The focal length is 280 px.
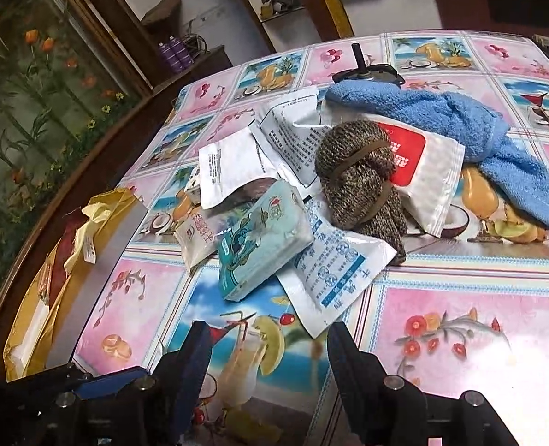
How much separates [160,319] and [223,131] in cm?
28.6

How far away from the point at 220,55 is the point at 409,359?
1.79 m

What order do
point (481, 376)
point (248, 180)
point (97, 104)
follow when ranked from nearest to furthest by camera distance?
point (481, 376) → point (248, 180) → point (97, 104)

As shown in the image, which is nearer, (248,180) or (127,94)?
(248,180)

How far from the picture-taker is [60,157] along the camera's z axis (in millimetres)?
926

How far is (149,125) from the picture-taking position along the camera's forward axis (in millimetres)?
1264

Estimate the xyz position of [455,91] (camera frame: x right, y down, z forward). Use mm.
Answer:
(206, -157, 253)

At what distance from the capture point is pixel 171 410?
6.3 centimetres

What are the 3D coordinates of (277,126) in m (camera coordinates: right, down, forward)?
(0.003, -0.071, 0.201)

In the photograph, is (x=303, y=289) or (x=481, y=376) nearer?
(x=481, y=376)

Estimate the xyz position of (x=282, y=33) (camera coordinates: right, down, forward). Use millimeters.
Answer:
(46, -1013, 1273)

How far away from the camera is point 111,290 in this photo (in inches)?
10.57

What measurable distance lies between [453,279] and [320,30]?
4.796 ft

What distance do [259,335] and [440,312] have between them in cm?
10.9

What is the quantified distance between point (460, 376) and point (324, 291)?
9.0 centimetres

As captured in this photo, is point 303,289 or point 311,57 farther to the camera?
point 311,57

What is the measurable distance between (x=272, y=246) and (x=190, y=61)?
1.54m

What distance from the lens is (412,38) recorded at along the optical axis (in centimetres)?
36.1

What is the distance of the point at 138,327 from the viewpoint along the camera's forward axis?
21.4 centimetres

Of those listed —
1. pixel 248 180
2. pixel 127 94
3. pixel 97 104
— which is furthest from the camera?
pixel 127 94

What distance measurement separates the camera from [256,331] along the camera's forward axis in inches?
6.65

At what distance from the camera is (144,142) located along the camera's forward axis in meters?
1.25

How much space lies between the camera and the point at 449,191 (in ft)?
0.53
